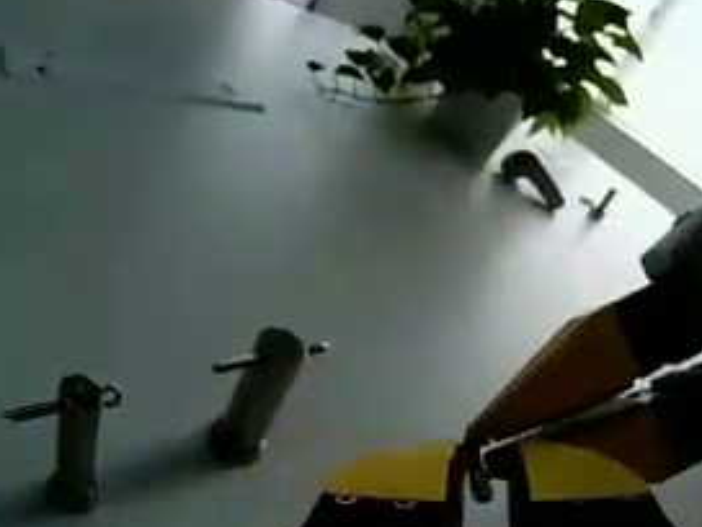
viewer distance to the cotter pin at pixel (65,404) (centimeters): 14.1
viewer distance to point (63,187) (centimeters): 30.7
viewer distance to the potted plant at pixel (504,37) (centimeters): 76.6
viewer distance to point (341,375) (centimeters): 30.7
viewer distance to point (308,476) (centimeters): 23.9
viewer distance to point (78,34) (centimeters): 48.1
